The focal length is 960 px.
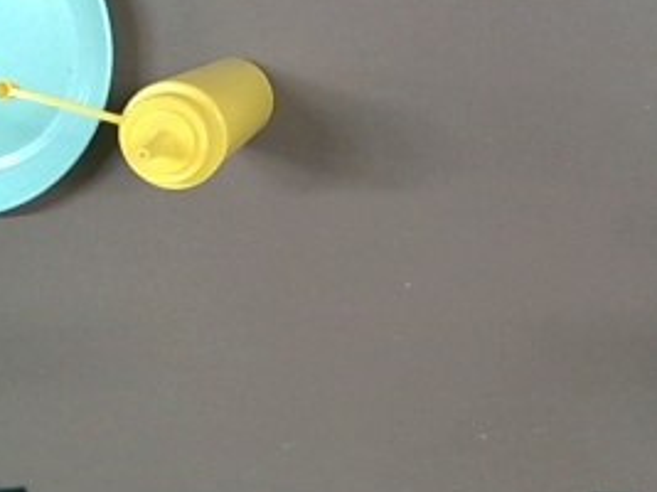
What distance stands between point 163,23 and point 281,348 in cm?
20.6

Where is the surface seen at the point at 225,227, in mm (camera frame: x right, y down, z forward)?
(-61, -12, 573)

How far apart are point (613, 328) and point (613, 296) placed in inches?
0.78

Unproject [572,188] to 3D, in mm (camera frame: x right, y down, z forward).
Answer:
(140, -34, 540)

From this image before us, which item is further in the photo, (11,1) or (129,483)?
(129,483)

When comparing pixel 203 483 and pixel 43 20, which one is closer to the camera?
pixel 43 20

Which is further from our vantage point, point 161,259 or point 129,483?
point 129,483

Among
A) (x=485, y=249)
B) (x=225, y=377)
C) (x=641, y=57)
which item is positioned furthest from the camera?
(x=225, y=377)

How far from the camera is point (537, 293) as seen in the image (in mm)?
560

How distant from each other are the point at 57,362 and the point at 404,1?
0.309 metres

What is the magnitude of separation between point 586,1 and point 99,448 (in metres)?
0.405

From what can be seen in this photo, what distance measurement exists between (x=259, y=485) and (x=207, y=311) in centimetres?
11.9

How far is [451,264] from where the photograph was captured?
22.10 inches

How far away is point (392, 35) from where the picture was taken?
0.529 m

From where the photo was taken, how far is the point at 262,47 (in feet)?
1.773

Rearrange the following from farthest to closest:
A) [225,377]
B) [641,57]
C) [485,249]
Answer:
[225,377] > [485,249] > [641,57]

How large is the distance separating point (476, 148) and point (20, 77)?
10.49 inches

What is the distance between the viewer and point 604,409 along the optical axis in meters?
0.575

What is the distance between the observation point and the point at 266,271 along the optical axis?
0.577 metres

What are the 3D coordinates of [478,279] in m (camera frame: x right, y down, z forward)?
(0.089, 0.019, 0.562)

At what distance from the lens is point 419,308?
1.874 ft

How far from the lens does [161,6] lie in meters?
0.541

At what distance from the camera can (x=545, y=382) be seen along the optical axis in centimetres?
57.5
